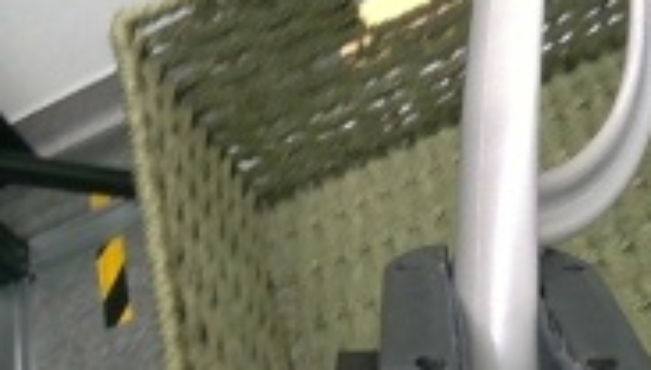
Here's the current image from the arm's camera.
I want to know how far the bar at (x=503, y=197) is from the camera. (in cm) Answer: Approximately 9.6 centimeters.
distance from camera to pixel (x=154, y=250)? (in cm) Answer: Approximately 22.2 centimeters.
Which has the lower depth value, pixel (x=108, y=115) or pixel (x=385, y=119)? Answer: Pixel (x=385, y=119).
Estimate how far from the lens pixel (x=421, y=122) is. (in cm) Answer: Approximately 36.9 centimeters.
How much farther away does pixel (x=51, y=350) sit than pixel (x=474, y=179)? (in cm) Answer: Approximately 113.6 centimeters.
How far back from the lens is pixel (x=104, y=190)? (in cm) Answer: Approximately 133.6 centimeters.
